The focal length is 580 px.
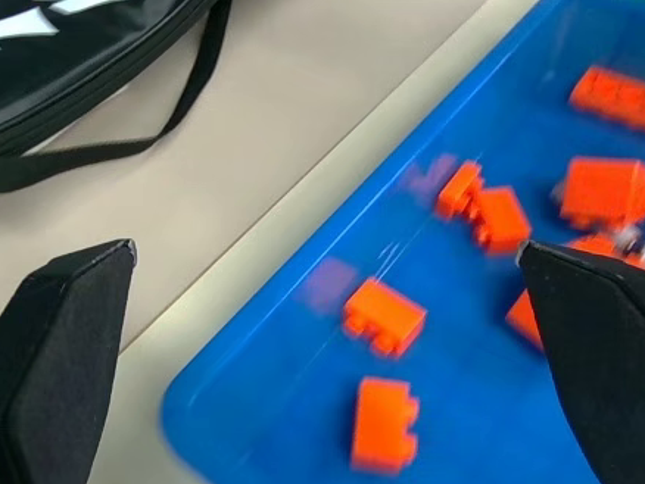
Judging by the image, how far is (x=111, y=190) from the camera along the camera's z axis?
0.296 metres

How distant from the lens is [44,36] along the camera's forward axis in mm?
229

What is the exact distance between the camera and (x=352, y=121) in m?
0.346

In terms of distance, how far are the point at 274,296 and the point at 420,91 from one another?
212 millimetres

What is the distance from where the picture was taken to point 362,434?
0.205m

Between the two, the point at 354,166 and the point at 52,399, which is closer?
the point at 52,399

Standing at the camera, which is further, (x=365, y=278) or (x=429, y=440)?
(x=365, y=278)

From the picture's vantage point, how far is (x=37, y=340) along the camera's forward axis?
0.064 metres

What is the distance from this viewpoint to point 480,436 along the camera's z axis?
223 millimetres

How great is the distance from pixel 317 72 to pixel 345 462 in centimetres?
25.1

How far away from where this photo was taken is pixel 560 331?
0.297ft

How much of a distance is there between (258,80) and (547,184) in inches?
7.18

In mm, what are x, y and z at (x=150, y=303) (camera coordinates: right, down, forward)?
(-76, 28, 254)

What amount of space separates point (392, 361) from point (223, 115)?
18.3cm

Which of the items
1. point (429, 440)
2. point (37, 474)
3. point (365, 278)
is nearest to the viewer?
point (37, 474)

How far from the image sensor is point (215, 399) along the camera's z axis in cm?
18.3

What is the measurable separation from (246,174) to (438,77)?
14.3cm

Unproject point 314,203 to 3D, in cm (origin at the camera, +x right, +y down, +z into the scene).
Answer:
(-0.4, -1.9, 29.6)

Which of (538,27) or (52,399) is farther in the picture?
(538,27)

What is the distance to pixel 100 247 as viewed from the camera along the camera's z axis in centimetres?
8.9

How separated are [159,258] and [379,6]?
0.270m

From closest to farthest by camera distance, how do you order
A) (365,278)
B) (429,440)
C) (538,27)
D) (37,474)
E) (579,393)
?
(37,474) < (579,393) < (429,440) < (365,278) < (538,27)

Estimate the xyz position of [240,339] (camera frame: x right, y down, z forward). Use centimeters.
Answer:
(-2.6, 3.1, 18.5)
